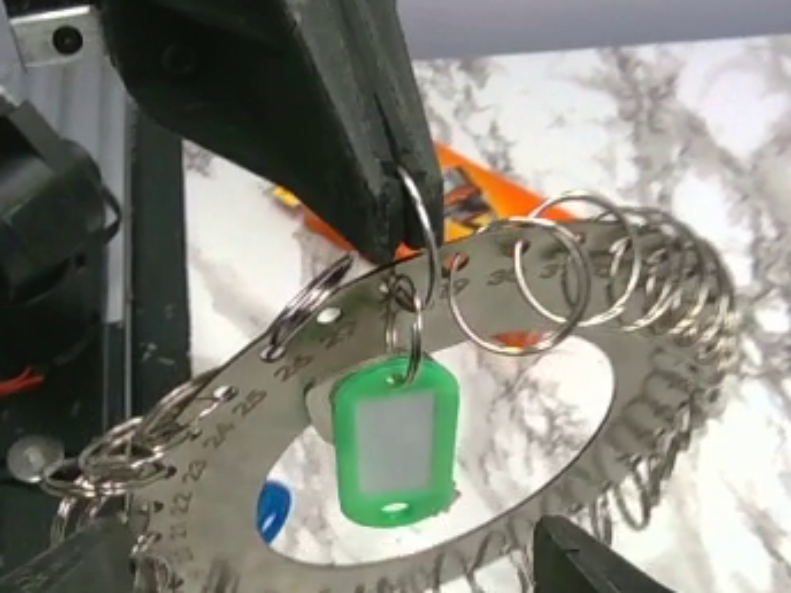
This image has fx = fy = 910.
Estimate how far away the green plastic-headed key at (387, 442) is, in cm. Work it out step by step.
Physical size ≈ 2.3 cm
Opposite edges: (334, 442), (456, 442)
Size in the image = 456 − 334 = 122 px
Depth = focal length × physical size ÷ size in the image = 910 × 2.3 ÷ 122 = 17.2 cm
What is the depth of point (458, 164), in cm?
60.4
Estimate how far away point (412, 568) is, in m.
0.237
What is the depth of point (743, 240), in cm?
59.9
